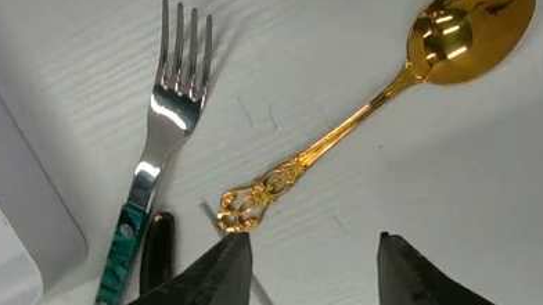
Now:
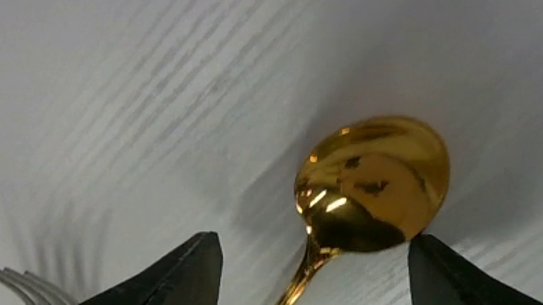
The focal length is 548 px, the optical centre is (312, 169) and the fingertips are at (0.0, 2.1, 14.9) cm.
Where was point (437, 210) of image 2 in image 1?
[503, 59]
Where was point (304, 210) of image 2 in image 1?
[413, 39]
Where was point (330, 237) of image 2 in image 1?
[423, 64]
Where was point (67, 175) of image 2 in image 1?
out of view
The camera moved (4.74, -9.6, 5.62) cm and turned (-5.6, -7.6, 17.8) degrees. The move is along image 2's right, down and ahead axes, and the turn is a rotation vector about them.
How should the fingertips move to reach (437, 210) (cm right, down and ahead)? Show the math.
In image 1: (503, 59)
Lens distortion: small
With the camera's turn undone = (503, 59) rotated by (5.6, 7.6, -17.8) degrees = (539, -75)
Parallax in y = -75 - 210 = -285 px
Pixels from centre = -75 - 169 = -244 px
Depth = (focal length · move down - pixels from centre · move ahead) / parallax = (548 · (-9.6) - (-244) · 5.62) / (-285) = (-5260.8 - (-1371.28)) / (-285) = -3889.52 / (-285) = 13.6 cm
Right of the camera = (x - centre x) · depth / focal length = (437 - 312) · 13.6 / 548 = 3.1 cm
Down from the camera = (y - centre y) · depth / focal length = (210 - 169) · 13.6 / 548 = 1.0 cm
Offset = (right, down, depth) - fingertips = (3.1, 1.0, 13.6) - (0.0, 2.1, 14.9) = (3.1, -1.1, -1.3) cm
Between the fingers? maybe
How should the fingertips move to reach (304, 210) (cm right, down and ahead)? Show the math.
In image 1: (413, 39)
Lens distortion: small
With the camera's turn undone = (413, 39) rotated by (5.6, 7.6, -17.8) degrees = (437, -61)
Parallax in y = -61 - 210 = -271 px
Pixels from centre = -61 - 169 = -230 px
Depth = (focal length · move down - pixels from centre · move ahead) / parallax = (548 · (-9.6) - (-230) · 5.62) / (-271) = (-5260.8 - (-1292.6)) / (-271) = -3968.2 / (-271) = 14.6 cm
Right of the camera = (x - centre x) · depth / focal length = (304 - 312) · 14.6 / 548 = -0.2 cm
Down from the camera = (y - centre y) · depth / focal length = (210 - 169) · 14.6 / 548 = 1.1 cm
Offset = (right, down, depth) - fingertips = (-0.2, 1.1, 14.6) - (0.0, 2.1, 14.9) = (-0.2, -1.0, -0.3) cm
Between the fingers? maybe
